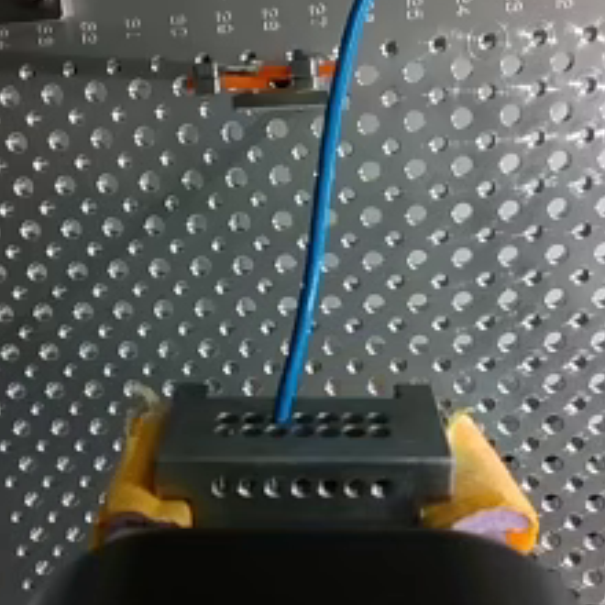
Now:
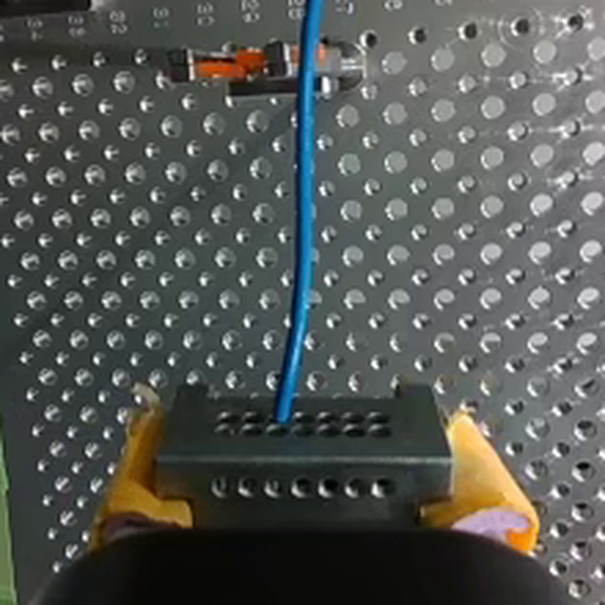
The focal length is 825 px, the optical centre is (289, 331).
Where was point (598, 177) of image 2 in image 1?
[561, 183]
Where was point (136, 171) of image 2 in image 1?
[107, 182]
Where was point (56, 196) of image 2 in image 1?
[23, 207]
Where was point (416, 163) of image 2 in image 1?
[389, 172]
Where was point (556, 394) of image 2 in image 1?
[526, 391]
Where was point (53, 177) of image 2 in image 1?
[21, 188]
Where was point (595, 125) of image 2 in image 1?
[558, 133]
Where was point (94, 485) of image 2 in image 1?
[66, 499]
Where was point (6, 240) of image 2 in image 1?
out of view
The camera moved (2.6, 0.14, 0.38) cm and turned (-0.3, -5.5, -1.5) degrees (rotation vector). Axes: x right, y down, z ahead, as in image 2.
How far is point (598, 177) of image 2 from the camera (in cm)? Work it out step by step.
Same point in image 1: (561, 183)
Lens distortion: small
With the camera's turn undone = (561, 183) rotated by (0.3, 5.5, 1.5) degrees = (656, 181)
Shift in x = 656 - 598 = 58 px
Pixels from centre = 656 - 289 = 367 px
Depth = (focal length × move right - pixels from centre × move ahead) / shift = (825 × 2.6 - 367 × 0.38) / 58 = (2145 - 139.46) / 58 = 2005.54 / 58 = 34.6 cm
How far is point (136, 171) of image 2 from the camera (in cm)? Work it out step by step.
Same point in image 1: (107, 182)
Lens distortion: small
With the camera's turn undone = (107, 182) rotated by (0.3, 5.5, 1.5) degrees = (192, 176)
Shift in x = 192 - 136 = 56 px
Pixels from centre = 192 - 289 = -97 px
Depth = (focal length × move right - pixels from centre × move ahead) / shift = (825 × 2.6 - (-97) × 0.38) / 56 = (2145 - (-36.86)) / 56 = 2181.86 / 56 = 39.0 cm
